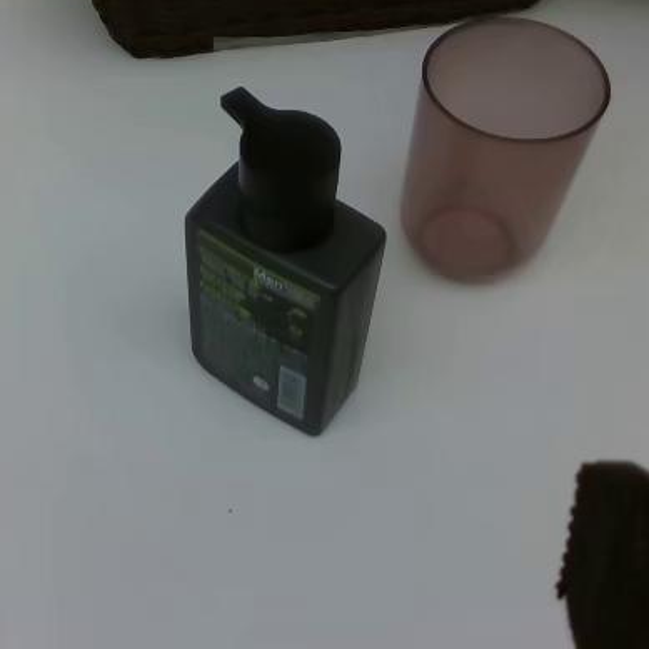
| width of the cup seen at [501, 149] | 6 cm |
| the green bottle seen at [284, 289] distance from viewpoint | 33 cm |
| est. length of the cup seen at [501, 149] | 11 cm |
| the cup seen at [501, 149] / the green bottle seen at [284, 289] distance | 10 cm |
